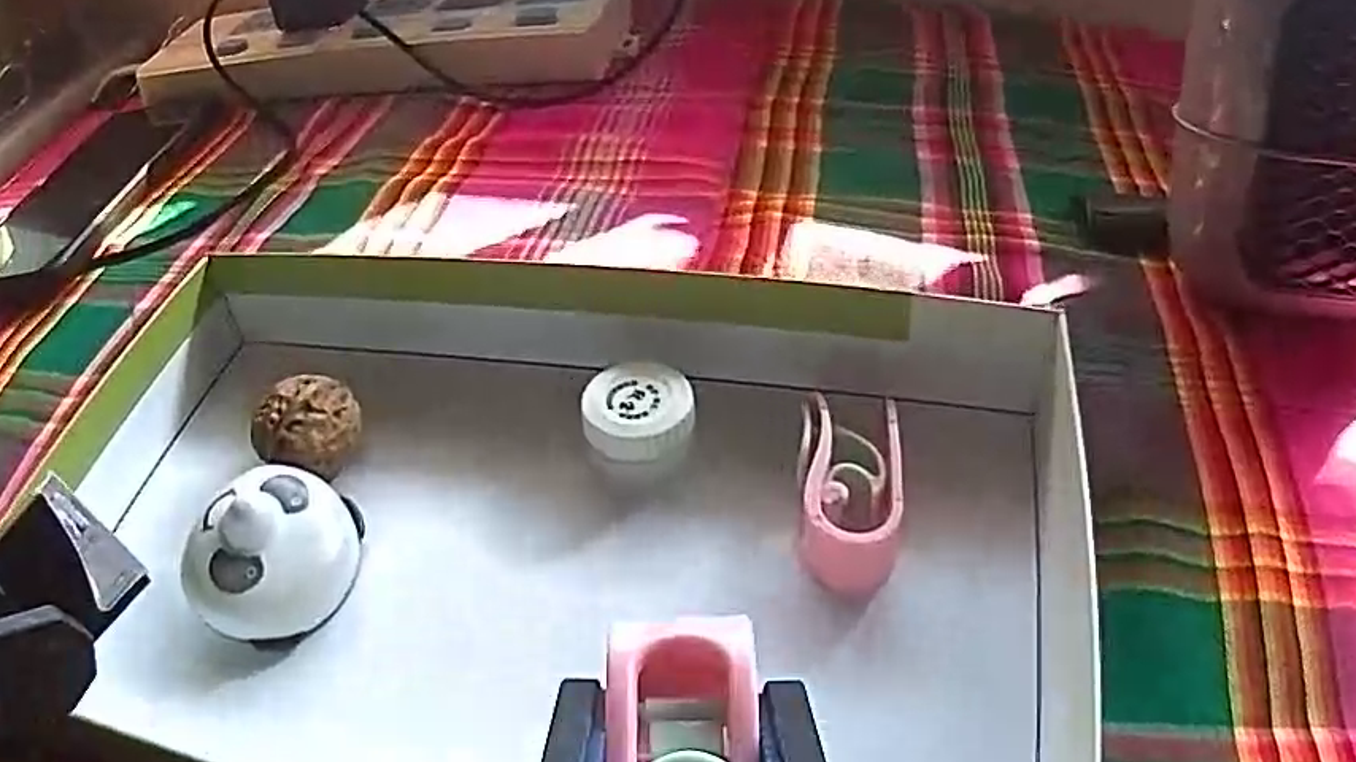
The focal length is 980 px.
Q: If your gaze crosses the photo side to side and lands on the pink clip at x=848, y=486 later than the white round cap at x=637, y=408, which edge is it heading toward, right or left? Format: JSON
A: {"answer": "right"}
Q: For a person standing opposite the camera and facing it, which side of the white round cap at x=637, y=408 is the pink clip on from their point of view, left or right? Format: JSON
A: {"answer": "left"}
